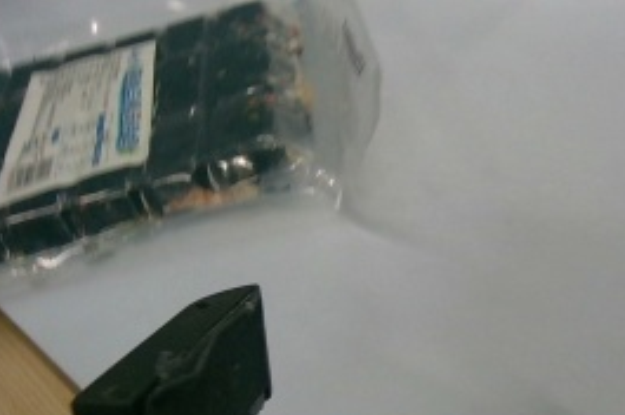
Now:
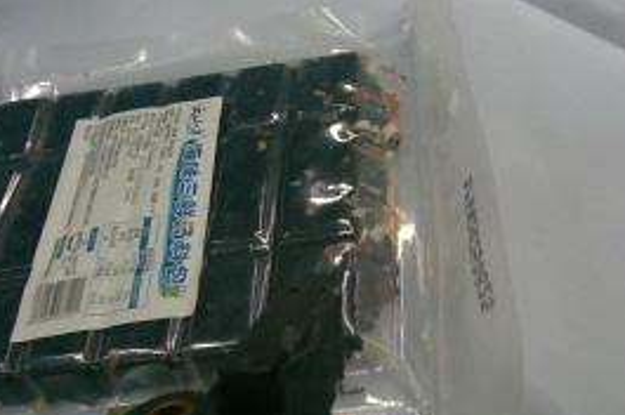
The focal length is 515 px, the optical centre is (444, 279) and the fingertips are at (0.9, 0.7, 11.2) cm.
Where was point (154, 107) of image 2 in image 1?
[98, 53]
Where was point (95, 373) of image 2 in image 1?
[66, 217]
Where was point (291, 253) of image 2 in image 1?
[222, 111]
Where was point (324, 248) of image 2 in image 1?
[248, 103]
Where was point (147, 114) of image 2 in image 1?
[93, 58]
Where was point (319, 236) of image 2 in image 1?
[243, 100]
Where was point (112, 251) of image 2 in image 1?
[73, 138]
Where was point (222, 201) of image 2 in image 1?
[163, 95]
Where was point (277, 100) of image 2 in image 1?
[199, 35]
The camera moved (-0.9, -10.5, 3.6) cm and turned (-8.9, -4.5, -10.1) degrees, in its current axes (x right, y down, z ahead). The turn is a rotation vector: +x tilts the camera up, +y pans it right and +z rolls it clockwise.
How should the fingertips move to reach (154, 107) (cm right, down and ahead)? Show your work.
Same point in image 1: (98, 53)
Lens distortion: small
With the camera's turn undone = (98, 53) rotated by (8.9, 4.5, 10.1) degrees = (178, -95)
Parallax in y = -95 - 107 = -202 px
Pixels from centre = -95 - 279 = -374 px
Depth = (focal length * move down - pixels from centre * move ahead) / parallax = (515 * (-10.5) - (-374) * 3.6) / (-202) = (-5407.5 - (-1346.4)) / (-202) = -4061.1 / (-202) = 20.1 cm
Right of the camera = (x - centre x) * depth / focal length = (154 - 444) * 20.1 / 515 = -11.3 cm
Down from the camera = (y - centre y) * depth / focal length = (107 - 279) * 20.1 / 515 = -6.7 cm
Offset = (right, down, depth) - fingertips = (-11.3, -6.7, 20.1) - (0.9, 0.7, 11.2) = (-12.2, -7.4, 8.9) cm
Between the fingers? no
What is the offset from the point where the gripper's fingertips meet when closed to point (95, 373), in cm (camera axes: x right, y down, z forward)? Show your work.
Same point in image 1: (66, 217)
Lens distortion: small
With the camera's turn undone = (66, 217) rotated by (8.9, 4.5, 10.1) degrees = (134, 77)
Parallax in y = 77 - 373 = -296 px
Pixels from centre = 77 - 279 = -202 px
Depth = (focal length * move down - pixels from centre * move ahead) / parallax = (515 * (-10.5) - (-202) * 3.6) / (-296) = (-5407.5 - (-727.2)) / (-296) = -4680.3 / (-296) = 15.8 cm
Right of the camera = (x - centre x) * depth / focal length = (95 - 444) * 15.8 / 515 = -10.7 cm
Down from the camera = (y - centre y) * depth / focal length = (373 - 279) * 15.8 / 515 = 2.9 cm
Offset = (right, down, depth) - fingertips = (-10.7, 2.9, 15.8) - (0.9, 0.7, 11.2) = (-11.6, 2.2, 4.6) cm
Between the fingers? no
